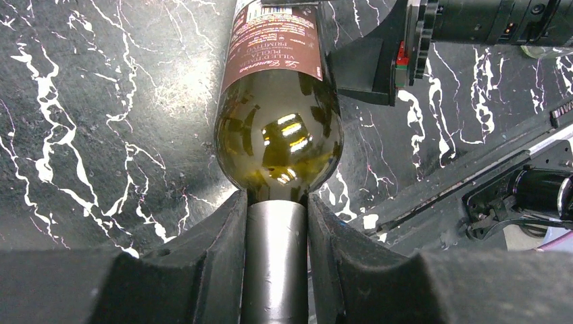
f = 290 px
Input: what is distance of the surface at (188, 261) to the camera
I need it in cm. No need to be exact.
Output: ~6 centimetres.
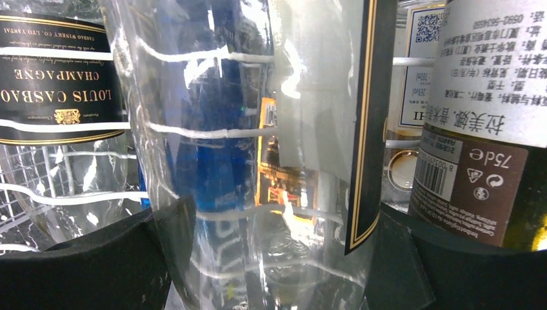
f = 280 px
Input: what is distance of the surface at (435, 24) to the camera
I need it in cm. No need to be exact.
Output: ~15 centimetres.
